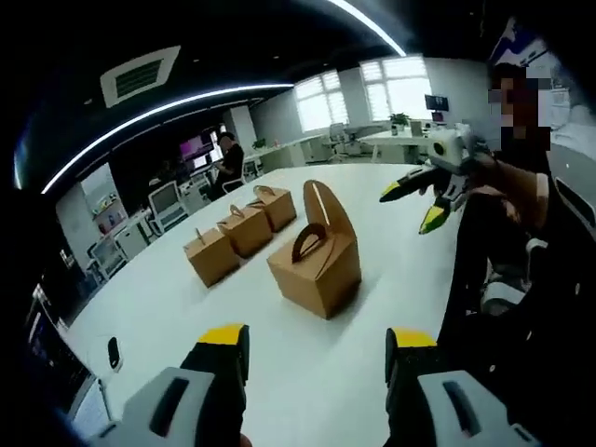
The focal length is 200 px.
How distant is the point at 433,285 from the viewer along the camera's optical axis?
261 mm

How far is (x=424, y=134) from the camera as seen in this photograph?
1.864 meters

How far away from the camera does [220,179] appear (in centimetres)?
231.7

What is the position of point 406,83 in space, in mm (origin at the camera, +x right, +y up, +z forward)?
(2143, 3596, 3024)

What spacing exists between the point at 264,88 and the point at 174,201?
4.436 m

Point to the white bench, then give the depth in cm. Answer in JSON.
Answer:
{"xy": [168, 307], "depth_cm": 35.5}

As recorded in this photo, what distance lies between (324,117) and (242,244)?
5.468 m

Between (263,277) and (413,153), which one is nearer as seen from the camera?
(263,277)

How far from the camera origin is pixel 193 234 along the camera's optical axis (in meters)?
0.707

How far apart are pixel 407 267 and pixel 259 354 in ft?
0.899

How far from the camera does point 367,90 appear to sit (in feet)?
11.957

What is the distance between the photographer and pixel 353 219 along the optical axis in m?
0.489

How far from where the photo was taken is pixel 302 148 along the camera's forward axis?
4.592 m

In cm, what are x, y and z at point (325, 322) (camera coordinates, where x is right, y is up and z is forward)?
(1.8, -11.7, 26.3)

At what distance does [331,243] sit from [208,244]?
0.870 ft

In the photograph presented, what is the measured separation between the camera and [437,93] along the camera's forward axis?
2.764 m

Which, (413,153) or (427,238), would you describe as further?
(413,153)

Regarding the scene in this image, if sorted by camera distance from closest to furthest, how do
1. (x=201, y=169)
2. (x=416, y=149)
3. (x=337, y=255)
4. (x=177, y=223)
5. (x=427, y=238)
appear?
1. (x=337, y=255)
2. (x=427, y=238)
3. (x=177, y=223)
4. (x=201, y=169)
5. (x=416, y=149)
